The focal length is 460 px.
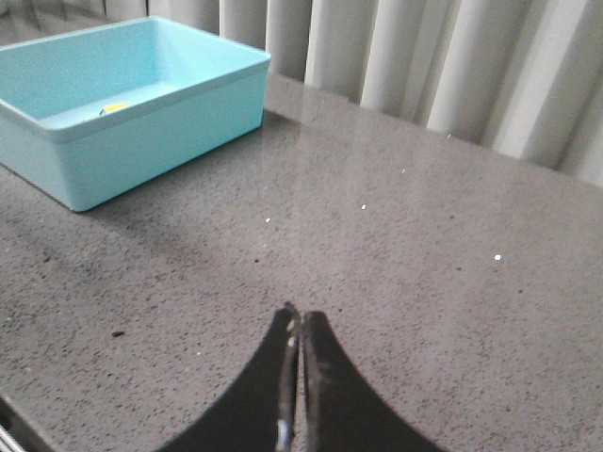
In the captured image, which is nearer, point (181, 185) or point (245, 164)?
point (181, 185)

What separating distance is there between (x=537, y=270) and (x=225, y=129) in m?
0.405

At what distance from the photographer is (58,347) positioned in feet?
1.154

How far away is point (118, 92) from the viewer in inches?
27.72

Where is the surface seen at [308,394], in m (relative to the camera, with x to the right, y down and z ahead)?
(0.001, 0.030, 0.078)

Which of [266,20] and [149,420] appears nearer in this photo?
[149,420]

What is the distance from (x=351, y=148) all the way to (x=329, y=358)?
58.3cm

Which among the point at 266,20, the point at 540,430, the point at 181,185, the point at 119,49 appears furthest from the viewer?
the point at 266,20

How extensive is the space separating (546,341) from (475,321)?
0.059 meters

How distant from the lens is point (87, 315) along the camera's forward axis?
0.379 meters

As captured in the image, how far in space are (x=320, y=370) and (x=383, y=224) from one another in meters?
0.441

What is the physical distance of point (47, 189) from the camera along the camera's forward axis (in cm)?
49.0

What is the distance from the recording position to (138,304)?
393 millimetres

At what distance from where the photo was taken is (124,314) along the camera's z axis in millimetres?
383

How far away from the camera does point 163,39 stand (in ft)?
2.314

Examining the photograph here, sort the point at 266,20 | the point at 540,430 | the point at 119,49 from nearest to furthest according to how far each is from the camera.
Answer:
the point at 540,430 < the point at 119,49 < the point at 266,20

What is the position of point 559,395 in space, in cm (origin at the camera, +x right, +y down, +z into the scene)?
(19.4, 13.7, 35.5)

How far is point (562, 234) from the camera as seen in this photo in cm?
52.6

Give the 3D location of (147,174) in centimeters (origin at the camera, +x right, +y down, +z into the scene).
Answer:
(-18.1, -4.8, 53.1)

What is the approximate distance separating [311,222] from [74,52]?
16.31 inches

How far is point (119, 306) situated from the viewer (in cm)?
38.9

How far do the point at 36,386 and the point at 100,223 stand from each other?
18.8 centimetres
